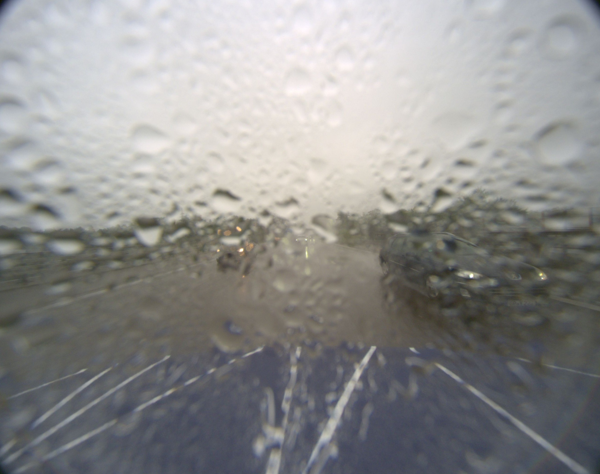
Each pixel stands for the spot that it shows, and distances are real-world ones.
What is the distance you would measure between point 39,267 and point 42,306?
17.9 feet

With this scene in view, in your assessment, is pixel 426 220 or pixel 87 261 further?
pixel 426 220

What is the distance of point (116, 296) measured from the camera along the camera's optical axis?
645 cm

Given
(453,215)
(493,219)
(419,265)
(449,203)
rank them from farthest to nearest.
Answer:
(449,203)
(453,215)
(493,219)
(419,265)

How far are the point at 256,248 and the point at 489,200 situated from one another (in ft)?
137

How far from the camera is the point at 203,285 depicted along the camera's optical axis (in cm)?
768

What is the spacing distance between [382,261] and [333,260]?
18.9 feet

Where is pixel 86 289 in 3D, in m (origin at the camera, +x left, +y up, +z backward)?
(7.28, -1.78, -7.45)

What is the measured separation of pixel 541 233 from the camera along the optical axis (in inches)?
333

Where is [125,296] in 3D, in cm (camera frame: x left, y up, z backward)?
(515, -175, -644)

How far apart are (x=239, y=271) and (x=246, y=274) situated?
95 cm

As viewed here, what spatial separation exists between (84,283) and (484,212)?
4876cm

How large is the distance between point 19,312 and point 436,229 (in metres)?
53.5

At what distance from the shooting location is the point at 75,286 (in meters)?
7.89

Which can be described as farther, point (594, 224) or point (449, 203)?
point (449, 203)

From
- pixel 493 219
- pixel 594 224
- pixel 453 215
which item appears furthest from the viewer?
pixel 453 215

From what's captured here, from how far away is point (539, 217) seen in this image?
2522 cm

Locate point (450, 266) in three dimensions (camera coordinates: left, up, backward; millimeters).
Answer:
(-4221, -830, -6197)

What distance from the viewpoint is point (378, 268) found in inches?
314

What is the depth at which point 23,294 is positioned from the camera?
6.94 meters

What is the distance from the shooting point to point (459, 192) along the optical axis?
39420 mm

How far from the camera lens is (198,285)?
7602 mm

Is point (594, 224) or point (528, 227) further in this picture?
point (528, 227)
